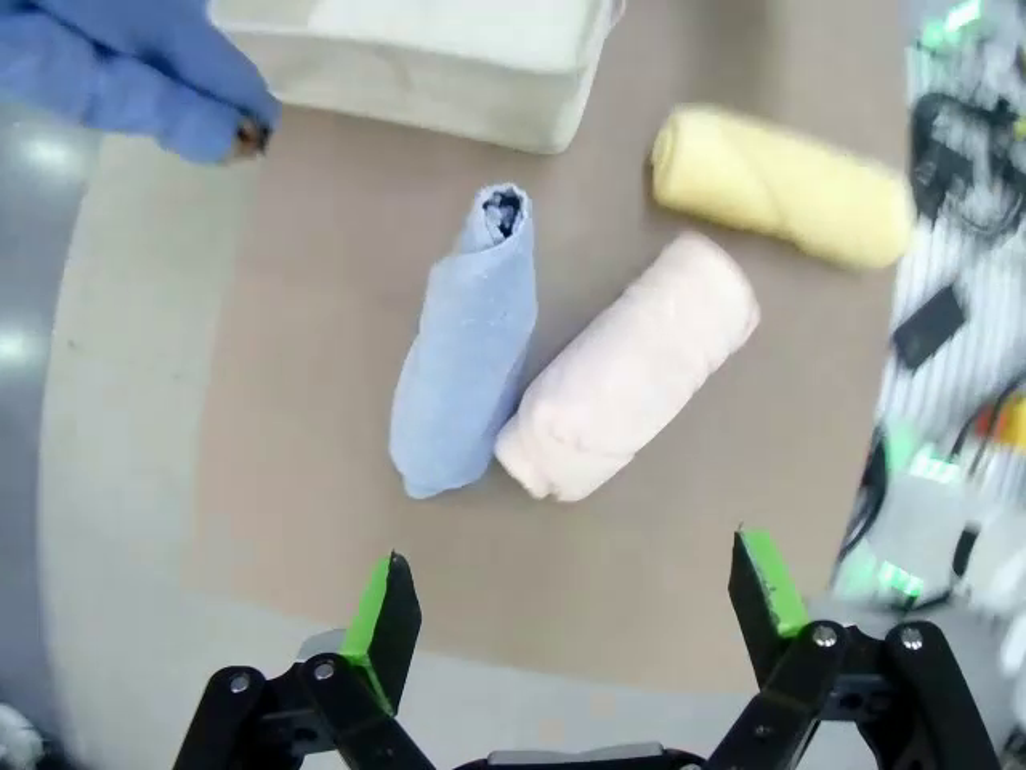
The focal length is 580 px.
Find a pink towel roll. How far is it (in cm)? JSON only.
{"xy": [621, 380], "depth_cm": 39.2}
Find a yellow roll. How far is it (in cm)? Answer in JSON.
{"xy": [731, 169], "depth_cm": 39.2}
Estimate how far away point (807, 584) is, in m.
0.48
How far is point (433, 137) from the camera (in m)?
0.46
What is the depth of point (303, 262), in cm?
45.8
